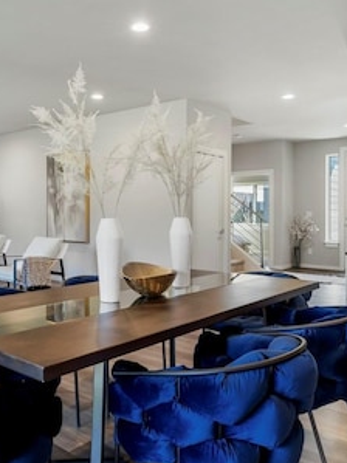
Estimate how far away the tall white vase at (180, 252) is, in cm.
254.7
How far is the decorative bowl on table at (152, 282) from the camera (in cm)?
212.3
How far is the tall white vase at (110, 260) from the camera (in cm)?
212.5
